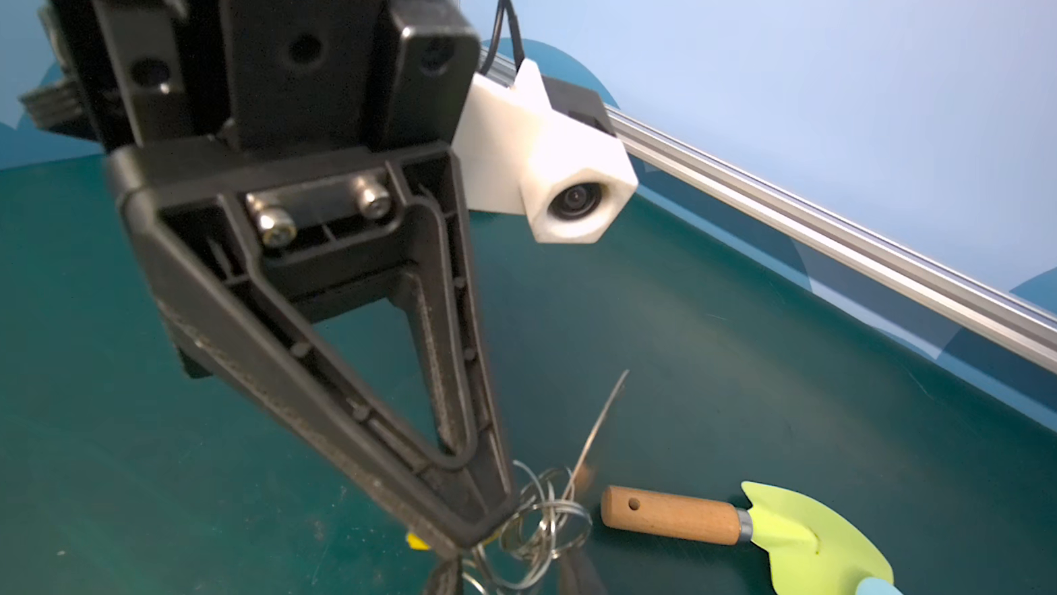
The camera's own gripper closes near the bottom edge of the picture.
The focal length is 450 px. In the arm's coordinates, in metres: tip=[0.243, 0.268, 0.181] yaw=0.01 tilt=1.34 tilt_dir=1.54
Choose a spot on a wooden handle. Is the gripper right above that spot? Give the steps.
Wooden handle: at (661, 513)
Going straight down, the gripper lands at: (502, 571)
Gap right in the picture ≈ 0.119 m
Gap up in the picture ≈ 0.095 m
Picture right, in the arm's axes = (cos(yaw), sin(yaw)) = (cos(0.01), sin(0.01)) = (1.000, 0.010)
Picture up, in the arm's axes = (-sin(yaw), cos(yaw)) = (-0.010, 1.000)
Move = gap right × picture right + gap up × picture up = 0.119 × (1.000, 0.010) + 0.095 × (-0.010, 1.000) = (0.118, 0.096) m
New position = tip + move = (0.243, 0.268) + (0.118, 0.096) = (0.361, 0.364) m
Distance to move = √(0.118² + 0.096²) = 0.152 m
Lined up (within 0.02 m)? 0.152 ≥ 0.02, so no
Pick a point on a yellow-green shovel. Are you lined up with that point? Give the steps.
Yellow-green shovel: at (823, 556)
Going straight down, the gripper lands at: (502, 571)
Gap right in the picture ≈ 0.220 m
Gap up in the picture ≈ 0.080 m
Picture right, in the arm's axes = (cos(yaw), sin(yaw)) = (cos(0.01), sin(0.01)) = (1.000, 0.010)
Picture up, in the arm's axes = (-sin(yaw), cos(yaw)) = (-0.010, 1.000)
Move = gap right × picture right + gap up × picture up = 0.220 × (1.000, 0.010) + 0.080 × (-0.010, 1.000) = (0.219, 0.082) m
New position = tip + move = (0.243, 0.268) + (0.219, 0.082) = (0.462, 0.350) m
Distance to move = √(0.219² + 0.082²) = 0.234 m
Lined up (within 0.02 m)? 0.234 ≥ 0.02, so no
